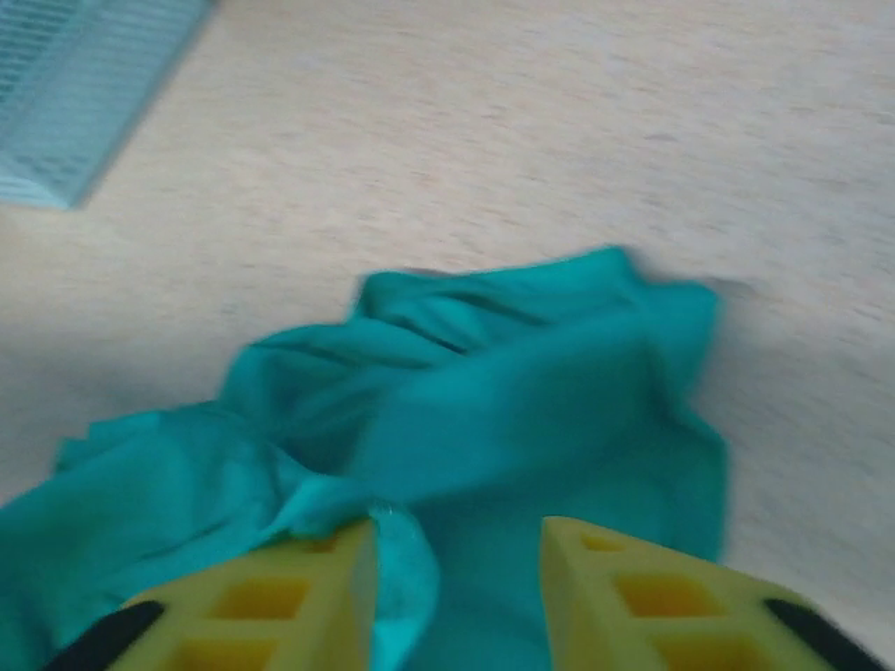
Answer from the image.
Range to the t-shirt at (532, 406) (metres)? That's 0.226 metres.
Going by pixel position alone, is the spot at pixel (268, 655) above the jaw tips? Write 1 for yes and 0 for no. 0.
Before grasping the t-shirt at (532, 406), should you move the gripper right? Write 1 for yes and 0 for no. 1
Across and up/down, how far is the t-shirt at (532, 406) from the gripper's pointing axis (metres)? Move the gripper 0.032 metres right and 0.052 metres down.
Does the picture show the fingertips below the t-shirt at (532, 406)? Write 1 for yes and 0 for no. 1.
